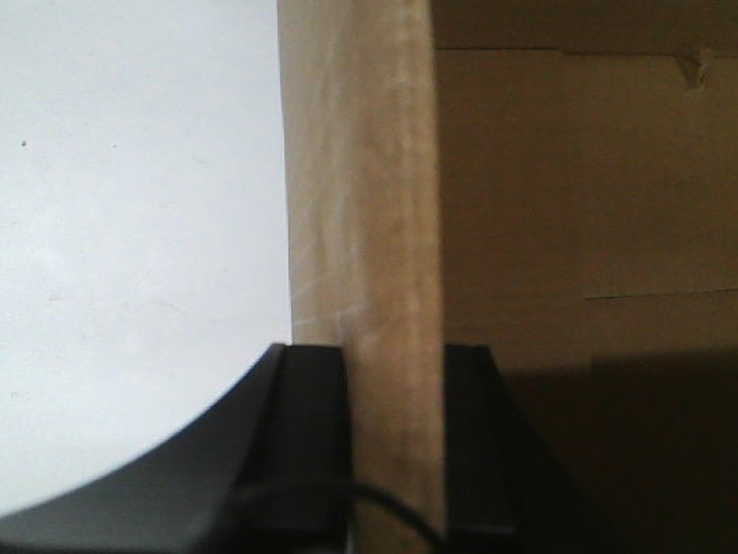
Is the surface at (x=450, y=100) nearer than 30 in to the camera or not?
yes
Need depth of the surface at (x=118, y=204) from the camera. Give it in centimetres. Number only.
54.3
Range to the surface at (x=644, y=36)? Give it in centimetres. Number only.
35.0
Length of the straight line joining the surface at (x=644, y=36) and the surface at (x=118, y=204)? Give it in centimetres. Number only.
40.3
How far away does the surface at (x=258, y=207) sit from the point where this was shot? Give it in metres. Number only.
0.561
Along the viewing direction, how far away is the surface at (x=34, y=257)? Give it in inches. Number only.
20.0
